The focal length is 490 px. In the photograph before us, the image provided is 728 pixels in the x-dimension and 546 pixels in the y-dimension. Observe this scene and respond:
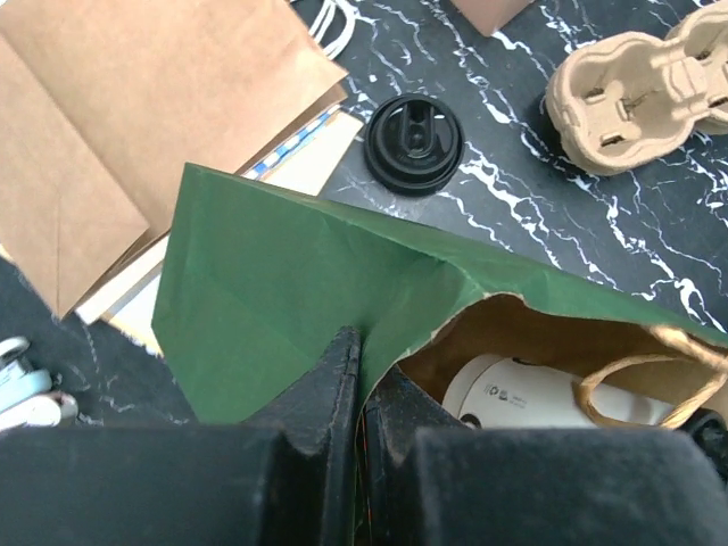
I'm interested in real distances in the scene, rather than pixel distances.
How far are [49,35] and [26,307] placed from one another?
23.5cm

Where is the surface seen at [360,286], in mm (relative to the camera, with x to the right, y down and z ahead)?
(-1, 3, 130)

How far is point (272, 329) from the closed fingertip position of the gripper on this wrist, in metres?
0.033

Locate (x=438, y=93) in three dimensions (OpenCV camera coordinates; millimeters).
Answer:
(70, -167, 458)

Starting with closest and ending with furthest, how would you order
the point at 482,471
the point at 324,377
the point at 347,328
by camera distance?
the point at 482,471
the point at 324,377
the point at 347,328

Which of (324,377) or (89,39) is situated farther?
(89,39)

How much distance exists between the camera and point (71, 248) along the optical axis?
38.8 cm

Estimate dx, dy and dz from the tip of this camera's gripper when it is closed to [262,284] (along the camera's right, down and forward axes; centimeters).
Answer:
(-3.4, -1.5, 2.2)

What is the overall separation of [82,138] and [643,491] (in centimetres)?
44.2

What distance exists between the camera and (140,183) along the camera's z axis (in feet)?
1.321

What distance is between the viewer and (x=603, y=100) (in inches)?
17.29

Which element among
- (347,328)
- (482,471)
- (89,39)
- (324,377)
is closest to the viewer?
(482,471)

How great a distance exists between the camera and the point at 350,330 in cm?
13.3

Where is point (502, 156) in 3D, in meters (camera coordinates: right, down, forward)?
(0.129, -0.108, 0.456)

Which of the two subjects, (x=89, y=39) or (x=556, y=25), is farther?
(x=556, y=25)

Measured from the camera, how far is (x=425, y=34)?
463mm

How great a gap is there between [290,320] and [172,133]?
30.9cm

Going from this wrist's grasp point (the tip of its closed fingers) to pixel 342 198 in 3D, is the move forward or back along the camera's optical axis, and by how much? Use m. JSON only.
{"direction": "forward", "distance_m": 0.297}

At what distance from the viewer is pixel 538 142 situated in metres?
0.459

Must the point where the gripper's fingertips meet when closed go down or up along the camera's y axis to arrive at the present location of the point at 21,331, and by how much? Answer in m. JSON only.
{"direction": "down", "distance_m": 0.032}

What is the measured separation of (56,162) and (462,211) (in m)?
0.341

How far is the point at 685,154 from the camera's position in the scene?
0.464m

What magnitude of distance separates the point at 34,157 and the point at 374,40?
0.309m

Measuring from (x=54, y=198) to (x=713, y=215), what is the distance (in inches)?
22.95

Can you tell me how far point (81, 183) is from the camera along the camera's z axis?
0.383 m

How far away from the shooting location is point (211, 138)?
399 mm

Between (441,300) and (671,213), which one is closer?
(441,300)
